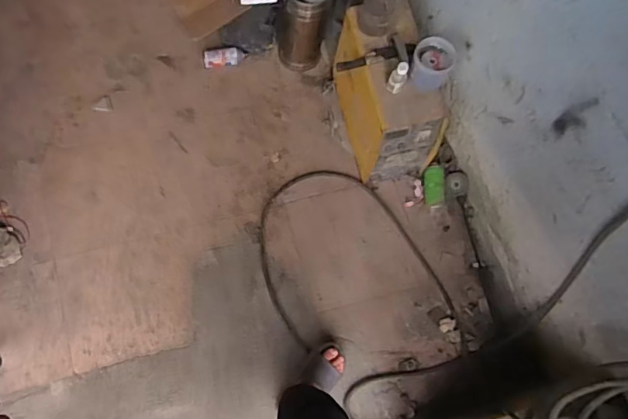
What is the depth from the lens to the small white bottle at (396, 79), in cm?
140.0
